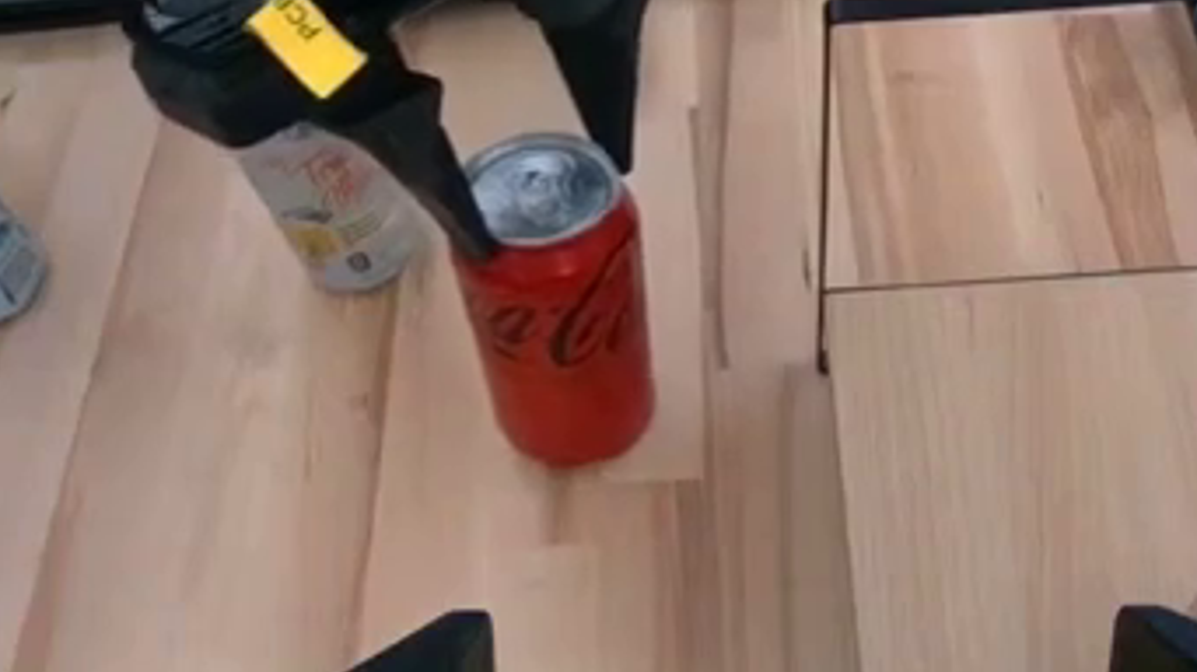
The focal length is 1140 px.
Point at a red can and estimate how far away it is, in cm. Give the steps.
Position in the image: (558, 292)
Edge pixels: (467, 307), (641, 291)
Size in the image = √((641 - 467)² + (307 - 291)²) = 175 px
Real size ≈ 6.0 cm
Depth = focal length × real size / size in the image = 1140 × 6.0 / 175 = 39.1 cm
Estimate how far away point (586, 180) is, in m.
0.378
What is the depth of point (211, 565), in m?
0.456
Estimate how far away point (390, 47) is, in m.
0.304
